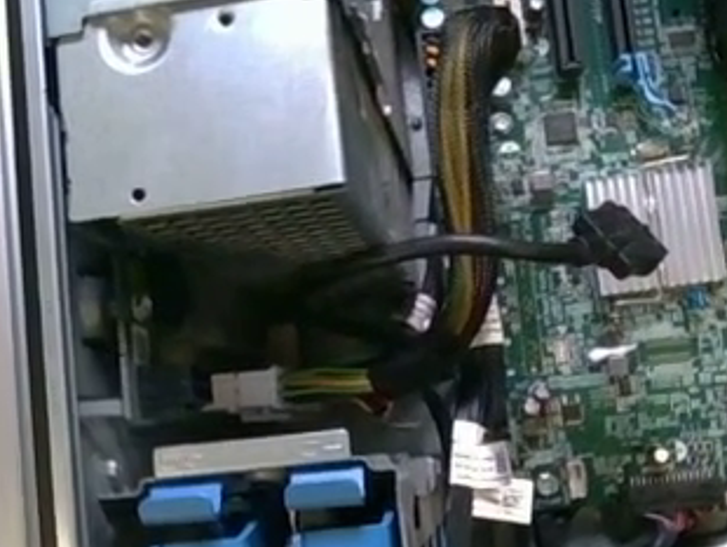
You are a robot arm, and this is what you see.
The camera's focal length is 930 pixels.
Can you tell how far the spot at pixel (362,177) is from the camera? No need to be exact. About 0.23 meters
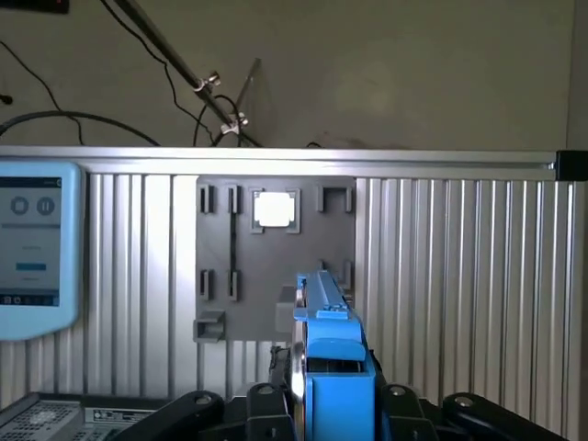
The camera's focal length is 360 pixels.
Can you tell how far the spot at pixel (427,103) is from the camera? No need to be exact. About 1.30 meters
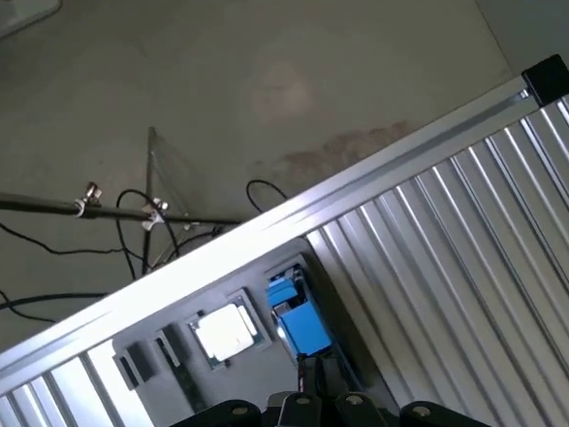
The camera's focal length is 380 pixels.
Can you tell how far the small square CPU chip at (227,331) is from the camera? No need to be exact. About 0.34 meters
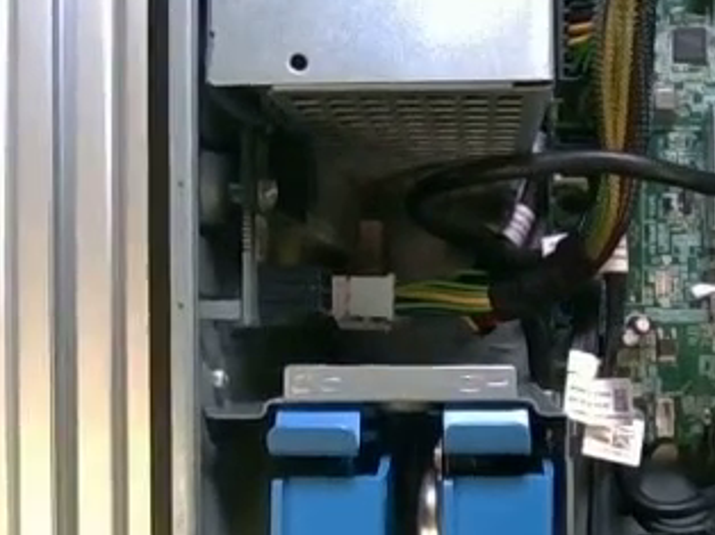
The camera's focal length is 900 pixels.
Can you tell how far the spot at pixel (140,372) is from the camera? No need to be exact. About 0.35 meters
